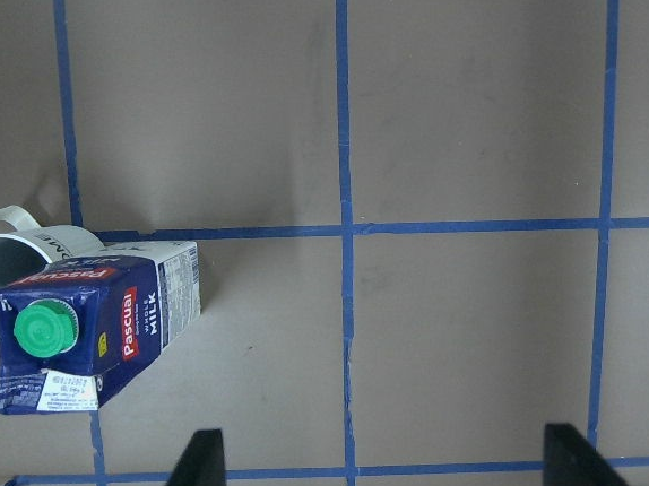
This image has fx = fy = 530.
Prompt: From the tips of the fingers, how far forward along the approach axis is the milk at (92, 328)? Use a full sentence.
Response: The remaining forward travel before the fingers are even with the milk at (92, 328) is 13.3 cm.

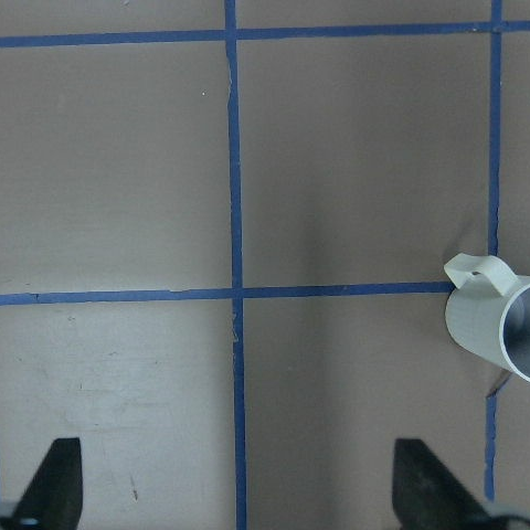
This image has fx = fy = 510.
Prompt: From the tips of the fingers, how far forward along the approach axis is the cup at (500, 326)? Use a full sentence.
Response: The remaining forward travel before the fingers are even with the cup at (500, 326) is 23.0 cm.

